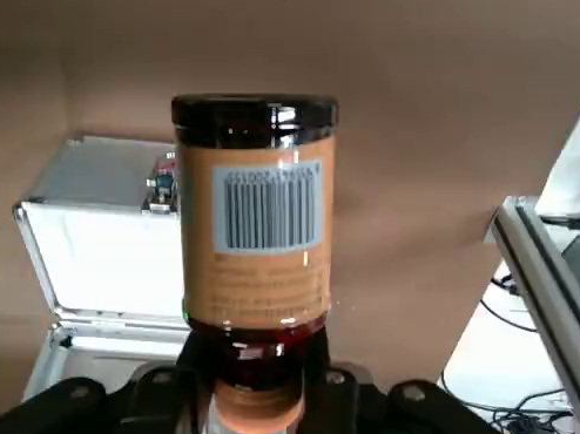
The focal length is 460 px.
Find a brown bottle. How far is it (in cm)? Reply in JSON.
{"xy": [254, 154], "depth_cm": 10.7}
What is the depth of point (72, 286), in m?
0.45
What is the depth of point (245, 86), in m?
0.43
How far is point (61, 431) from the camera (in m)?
0.09
